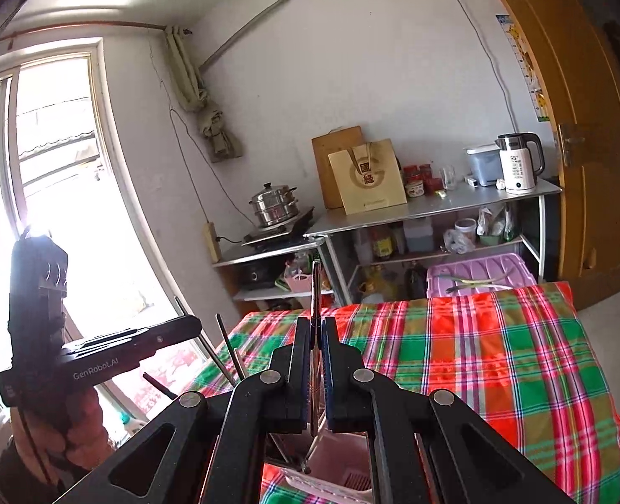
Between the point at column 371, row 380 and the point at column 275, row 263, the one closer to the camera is the point at column 371, row 380.
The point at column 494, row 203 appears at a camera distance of 82.2 cm.
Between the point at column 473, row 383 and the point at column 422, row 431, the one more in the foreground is the point at column 422, row 431.
